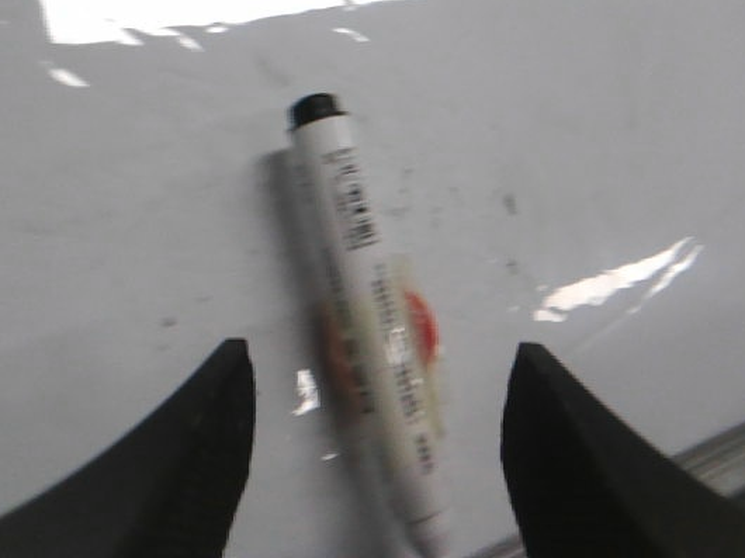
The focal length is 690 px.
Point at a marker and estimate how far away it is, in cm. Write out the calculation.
Position in the image: (359, 277)
Endpoints: (342, 336), (410, 316)
Span in pixels = √((410 - 342)² + (336 - 316)²) = 71 px
True span ≈ 1.8 cm
Distance = focal length · true span / span in pixels = 690 · 1.8 / 71 = 17.5 cm
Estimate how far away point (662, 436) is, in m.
0.227
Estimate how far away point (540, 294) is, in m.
0.219
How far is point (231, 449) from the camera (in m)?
0.097
